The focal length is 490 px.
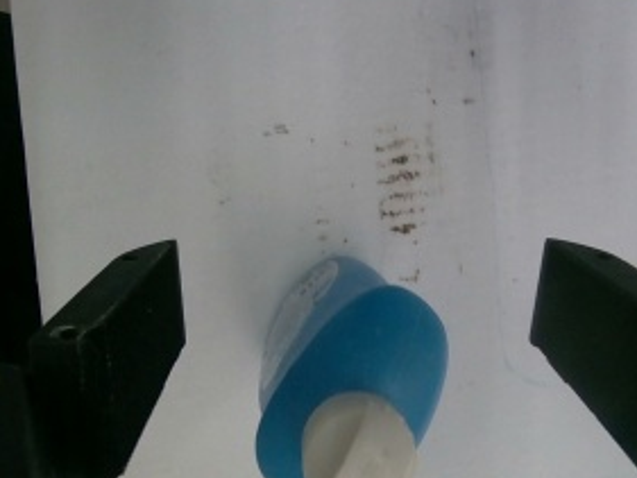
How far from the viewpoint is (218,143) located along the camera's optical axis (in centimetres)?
31.7

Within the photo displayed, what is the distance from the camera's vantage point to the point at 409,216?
328 millimetres

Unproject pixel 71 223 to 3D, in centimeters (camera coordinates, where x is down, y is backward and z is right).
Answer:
(-1.0, -31.2, -15.8)

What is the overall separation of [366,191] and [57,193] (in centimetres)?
19.8

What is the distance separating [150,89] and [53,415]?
0.925 ft

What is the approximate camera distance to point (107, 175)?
312 mm

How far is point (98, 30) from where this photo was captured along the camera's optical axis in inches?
12.14

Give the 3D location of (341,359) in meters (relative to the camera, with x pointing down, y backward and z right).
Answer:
(0.039, -0.161, 0.007)

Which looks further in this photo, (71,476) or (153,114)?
(153,114)

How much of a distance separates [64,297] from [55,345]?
28.1cm

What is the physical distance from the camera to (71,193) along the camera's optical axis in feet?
1.021

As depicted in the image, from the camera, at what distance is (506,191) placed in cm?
33.3

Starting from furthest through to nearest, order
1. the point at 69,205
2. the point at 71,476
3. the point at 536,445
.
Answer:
the point at 536,445
the point at 69,205
the point at 71,476

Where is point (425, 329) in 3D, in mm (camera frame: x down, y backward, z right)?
(32, -174, 38)

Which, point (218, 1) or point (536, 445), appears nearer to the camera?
point (218, 1)

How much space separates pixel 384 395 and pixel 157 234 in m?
0.212

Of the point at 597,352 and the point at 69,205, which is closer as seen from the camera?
the point at 597,352

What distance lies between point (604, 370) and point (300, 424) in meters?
0.098

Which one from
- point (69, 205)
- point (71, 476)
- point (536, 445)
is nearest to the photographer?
point (71, 476)

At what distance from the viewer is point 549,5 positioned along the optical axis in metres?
0.331

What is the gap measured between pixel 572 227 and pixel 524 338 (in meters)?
0.083

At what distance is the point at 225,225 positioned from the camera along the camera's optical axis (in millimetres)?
319

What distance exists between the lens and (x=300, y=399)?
0.160 m
